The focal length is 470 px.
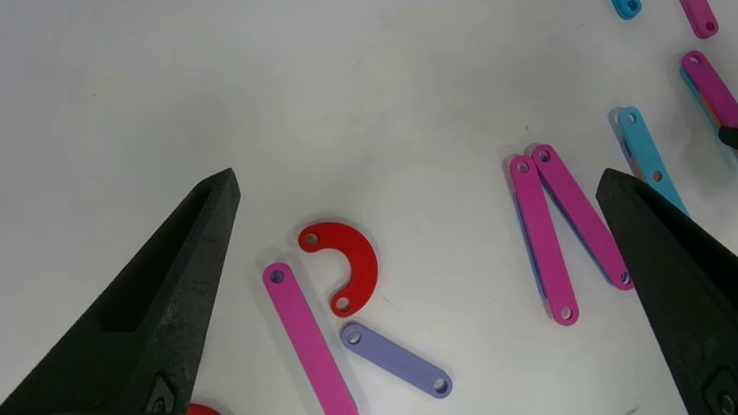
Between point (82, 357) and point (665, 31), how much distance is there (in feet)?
1.521

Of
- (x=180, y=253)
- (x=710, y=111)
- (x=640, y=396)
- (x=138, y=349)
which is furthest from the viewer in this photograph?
(x=710, y=111)

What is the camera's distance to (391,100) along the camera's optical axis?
0.349 meters

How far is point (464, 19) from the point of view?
363 mm

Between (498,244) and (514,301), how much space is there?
4.4 centimetres

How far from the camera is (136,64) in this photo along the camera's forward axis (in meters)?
0.332

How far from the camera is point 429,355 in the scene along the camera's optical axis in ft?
1.086

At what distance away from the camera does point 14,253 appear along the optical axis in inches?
12.18

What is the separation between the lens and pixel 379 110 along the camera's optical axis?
34.7cm

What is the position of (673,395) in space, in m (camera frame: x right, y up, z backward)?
(0.236, -0.145, -0.349)

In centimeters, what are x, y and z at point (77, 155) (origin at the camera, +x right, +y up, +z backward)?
(-19.8, 3.6, -32.1)

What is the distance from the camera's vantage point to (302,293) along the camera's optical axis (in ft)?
1.067

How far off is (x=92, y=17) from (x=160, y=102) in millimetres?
78

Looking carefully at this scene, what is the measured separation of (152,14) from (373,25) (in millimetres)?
161

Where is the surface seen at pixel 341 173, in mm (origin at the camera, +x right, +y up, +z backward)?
(-19, 25, -338)

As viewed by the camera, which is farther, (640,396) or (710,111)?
(710,111)

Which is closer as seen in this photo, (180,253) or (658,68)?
(180,253)

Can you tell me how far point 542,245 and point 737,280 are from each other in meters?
0.262

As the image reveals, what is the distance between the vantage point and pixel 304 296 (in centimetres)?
32.5

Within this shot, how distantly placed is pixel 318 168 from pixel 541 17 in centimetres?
22.1

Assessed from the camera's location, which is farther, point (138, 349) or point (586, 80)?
point (586, 80)

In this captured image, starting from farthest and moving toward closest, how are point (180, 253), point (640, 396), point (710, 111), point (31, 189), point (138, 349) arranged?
point (710, 111), point (640, 396), point (31, 189), point (180, 253), point (138, 349)

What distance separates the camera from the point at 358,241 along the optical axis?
0.330 metres
